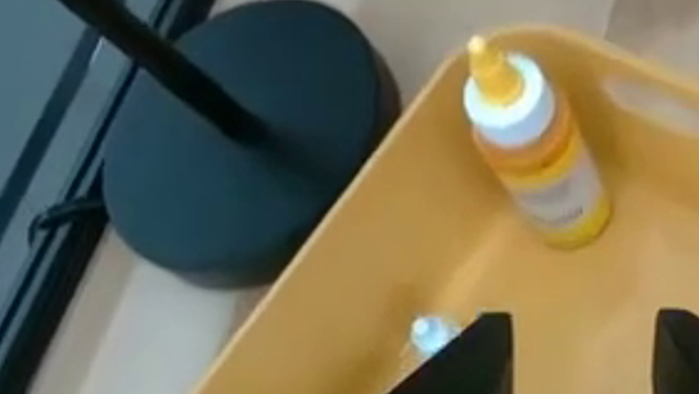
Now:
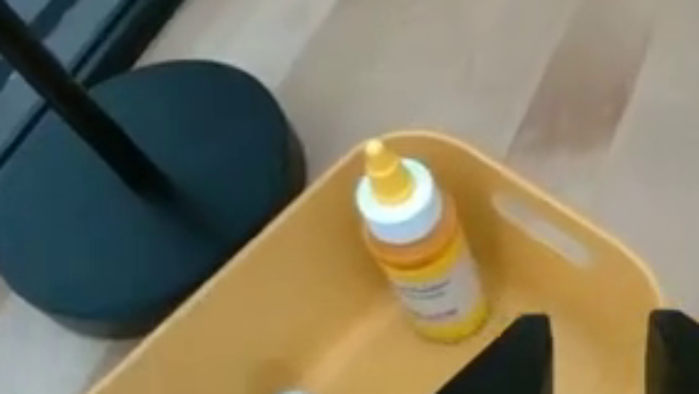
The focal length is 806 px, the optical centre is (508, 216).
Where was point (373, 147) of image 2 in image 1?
[475, 46]
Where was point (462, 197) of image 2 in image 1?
[572, 88]
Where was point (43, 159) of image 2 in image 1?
[140, 123]
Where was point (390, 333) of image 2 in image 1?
[515, 243]
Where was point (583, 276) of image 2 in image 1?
out of view
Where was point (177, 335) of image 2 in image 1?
[305, 274]
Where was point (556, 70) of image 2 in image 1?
out of view
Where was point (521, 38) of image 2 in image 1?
out of view
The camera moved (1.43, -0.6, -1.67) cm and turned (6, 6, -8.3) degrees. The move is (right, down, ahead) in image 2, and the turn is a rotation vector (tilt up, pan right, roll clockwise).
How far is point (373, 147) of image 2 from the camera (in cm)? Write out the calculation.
Same point in image 1: (475, 46)
Lens distortion: small
With the camera's turn undone = (475, 46) rotated by (-6, -6, 8.3) degrees = (410, 122)
Parallax in x = 410 - 373 = 37 px
Pixels from centre = 410 - 508 = -98 px
Depth = (focal length * move right - pixels from centre * move ahead) / parallax = (806 * 1.43 - (-98) * (-1.67)) / 37 = (1152.58 - 163.66) / 37 = 988.92 / 37 = 26.7 cm
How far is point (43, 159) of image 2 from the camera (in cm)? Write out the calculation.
Same point in image 1: (140, 123)
Lens distortion: small
With the camera's turn undone = (140, 123) rotated by (-6, -6, 8.3) degrees = (50, 144)
Parallax in y = 144 - 159 = -15 px
Pixels from centre = 144 - 216 = -72 px
Depth = (focal length * move down - pixels from centre * move ahead) / parallax = (806 * (-0.6) - (-72) * (-1.67)) / (-15) = (-483.6 - 120.24) / (-15) = -603.84 / (-15) = 40.3 cm
